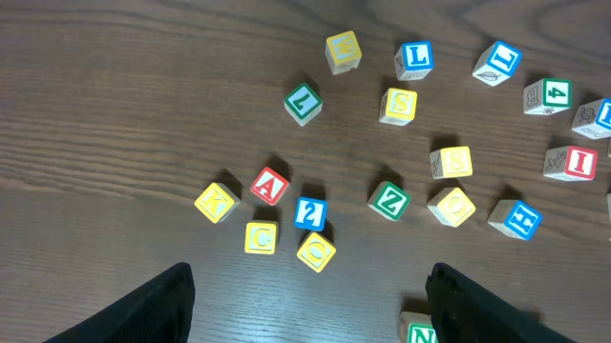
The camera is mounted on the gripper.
(1) If you slide a card upward over the picture from the bottom, which of the green-edged cube at column 302, row 100 or the yellow-faced cube at column 317, row 249 disappears sooner?
Solution: The yellow-faced cube.
(2) Trimming the picture strip by strip from its top, does the yellow-faced cube at column 317, row 249 survive longer than the green-edged cube at column 302, row 100?
Solution: Yes.
